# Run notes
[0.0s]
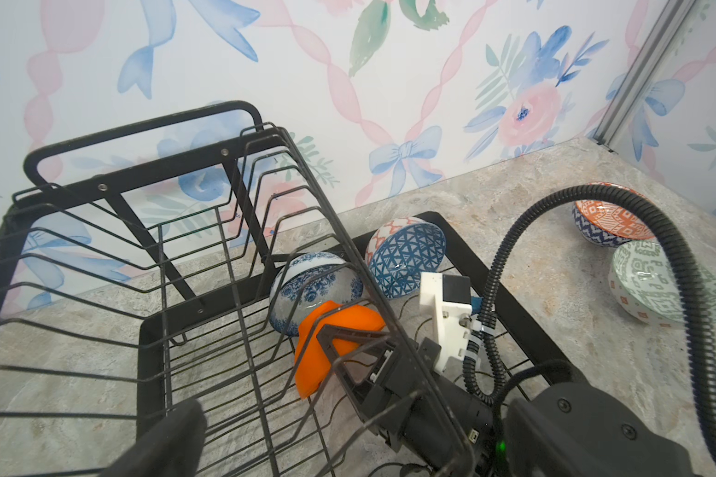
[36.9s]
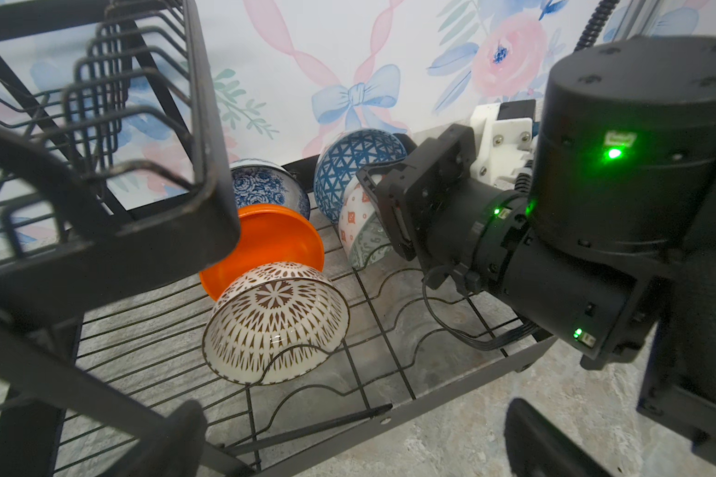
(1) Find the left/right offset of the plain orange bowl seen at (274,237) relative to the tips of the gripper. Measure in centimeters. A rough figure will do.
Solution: 8 cm to the left
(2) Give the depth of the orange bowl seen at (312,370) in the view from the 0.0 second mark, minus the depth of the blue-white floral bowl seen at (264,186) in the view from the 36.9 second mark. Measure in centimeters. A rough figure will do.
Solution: -6 cm
